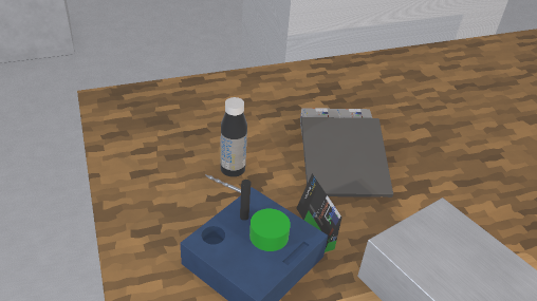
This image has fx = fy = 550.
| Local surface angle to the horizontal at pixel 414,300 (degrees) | 90° |
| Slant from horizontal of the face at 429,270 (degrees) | 0° |
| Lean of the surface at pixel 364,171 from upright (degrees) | 77° |
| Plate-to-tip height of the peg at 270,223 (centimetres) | 3 centimeters |
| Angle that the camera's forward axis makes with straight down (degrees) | 50° |
